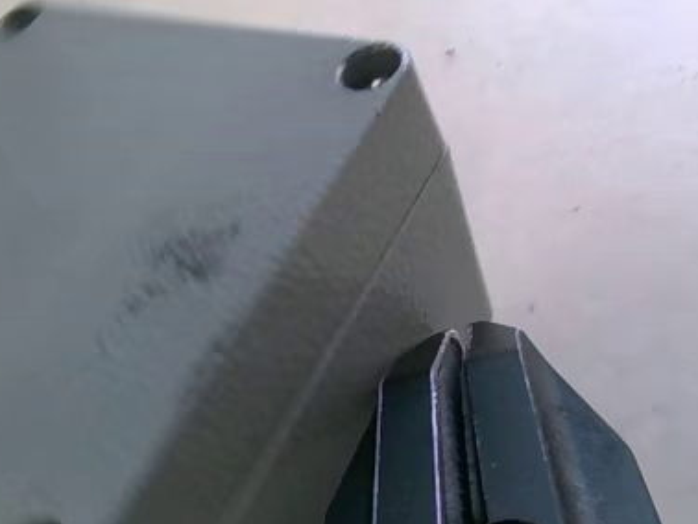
depth reading for the spot at (x=410, y=336): 9.2 cm
the spot at (x=154, y=253) depth from viewpoint: 7.7 cm
the spot at (x=181, y=281) distance from lens: 7.3 cm
